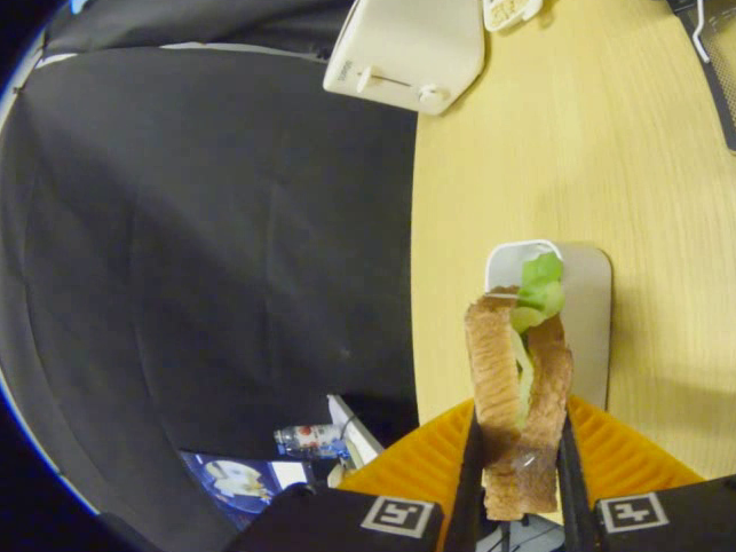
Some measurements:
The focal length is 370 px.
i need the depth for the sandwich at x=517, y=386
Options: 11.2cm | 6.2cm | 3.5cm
11.2cm
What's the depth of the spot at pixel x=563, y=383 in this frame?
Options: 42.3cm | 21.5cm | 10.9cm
10.9cm
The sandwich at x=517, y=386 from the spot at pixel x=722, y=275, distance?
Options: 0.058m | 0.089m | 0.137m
0.137m
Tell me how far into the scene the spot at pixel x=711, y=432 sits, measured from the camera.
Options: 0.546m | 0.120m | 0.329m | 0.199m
0.120m
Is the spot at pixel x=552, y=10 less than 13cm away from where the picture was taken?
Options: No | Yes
No
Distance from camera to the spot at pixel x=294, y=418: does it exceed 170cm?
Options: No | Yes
No
